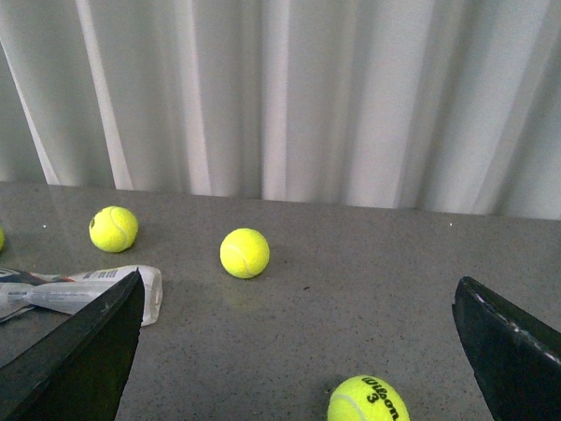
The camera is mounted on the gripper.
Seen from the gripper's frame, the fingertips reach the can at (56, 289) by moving 9.1 inches left, 8.4 inches down and 8.7 inches forward.
